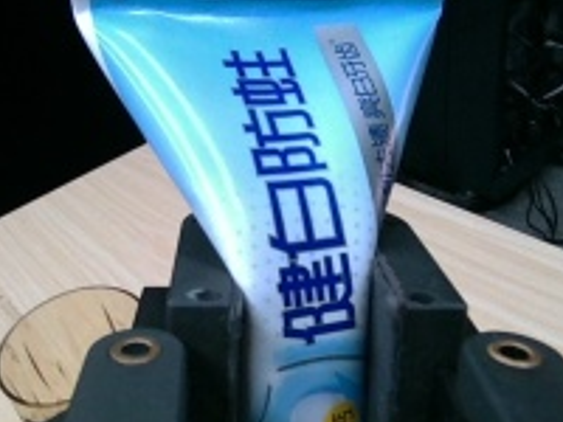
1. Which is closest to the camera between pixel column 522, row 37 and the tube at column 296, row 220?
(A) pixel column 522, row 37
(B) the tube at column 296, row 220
(B)
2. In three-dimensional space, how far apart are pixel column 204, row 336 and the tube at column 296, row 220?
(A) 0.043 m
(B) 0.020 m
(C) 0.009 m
(B)
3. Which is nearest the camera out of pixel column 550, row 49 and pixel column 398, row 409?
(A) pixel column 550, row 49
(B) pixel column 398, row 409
(B)
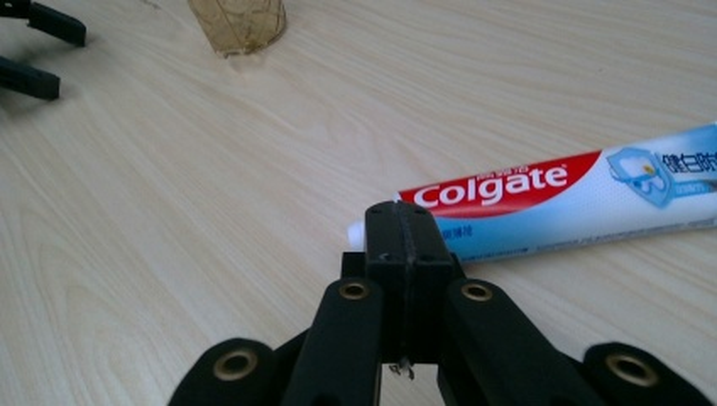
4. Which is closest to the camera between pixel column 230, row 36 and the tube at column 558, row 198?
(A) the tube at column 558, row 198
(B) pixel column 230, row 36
(A)
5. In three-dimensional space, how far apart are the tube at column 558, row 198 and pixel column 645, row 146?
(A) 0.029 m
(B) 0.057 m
(B)
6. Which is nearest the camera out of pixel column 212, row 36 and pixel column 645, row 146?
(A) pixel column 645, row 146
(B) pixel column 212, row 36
(A)
